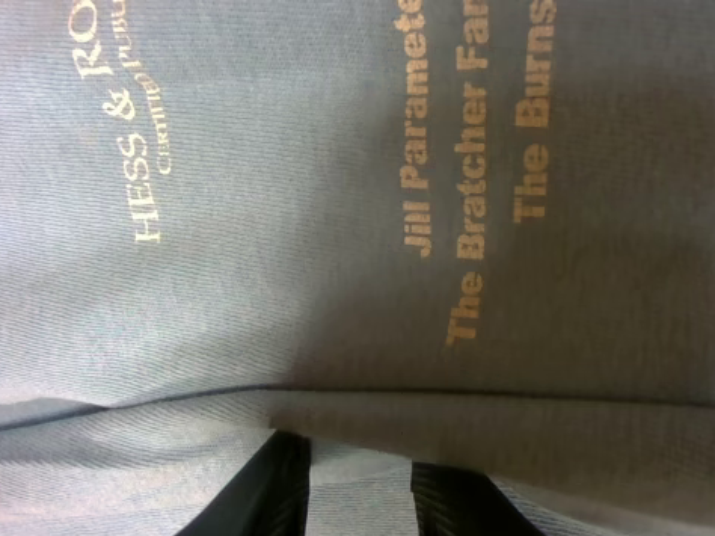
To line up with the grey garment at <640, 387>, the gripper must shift right.
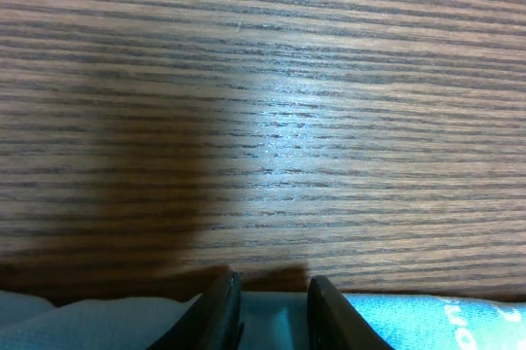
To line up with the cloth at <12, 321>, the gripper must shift left.
